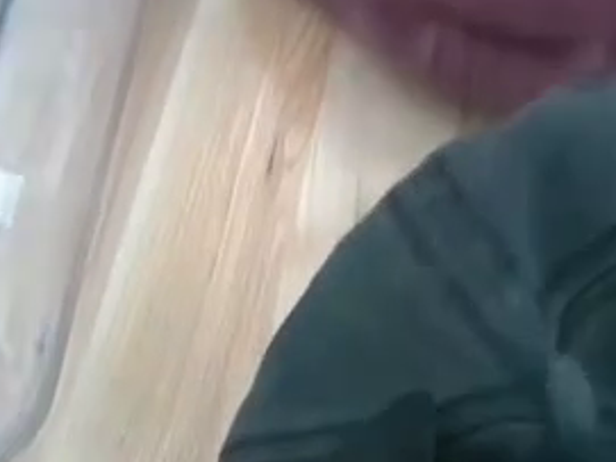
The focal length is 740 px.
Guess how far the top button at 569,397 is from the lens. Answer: Around 0.107 metres.
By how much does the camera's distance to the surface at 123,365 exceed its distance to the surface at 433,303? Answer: Around 0.086 metres.
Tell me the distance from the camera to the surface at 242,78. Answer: Around 0.243 metres.
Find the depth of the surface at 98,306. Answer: Around 0.209 metres.
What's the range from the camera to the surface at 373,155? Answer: Around 0.230 metres.
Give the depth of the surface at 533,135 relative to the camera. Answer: Around 0.122 metres.
